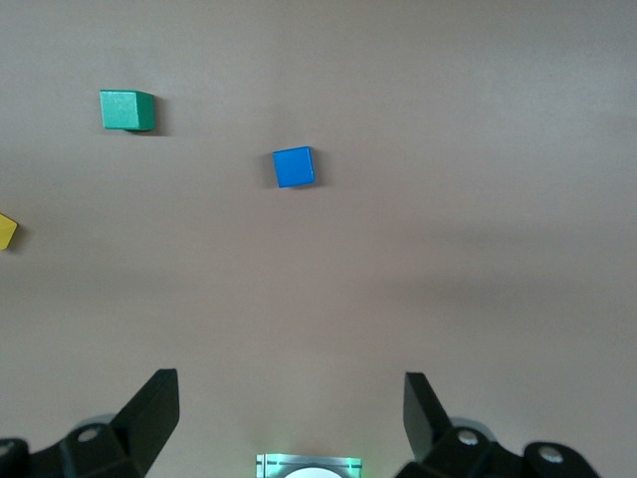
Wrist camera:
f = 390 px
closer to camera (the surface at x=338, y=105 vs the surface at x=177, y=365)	the surface at x=338, y=105
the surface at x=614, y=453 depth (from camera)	27.3 inches
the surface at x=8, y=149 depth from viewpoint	22.3 inches
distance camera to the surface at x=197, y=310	24.7 inches
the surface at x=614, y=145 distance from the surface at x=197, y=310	27.0 inches
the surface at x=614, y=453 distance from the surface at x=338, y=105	30.8 inches
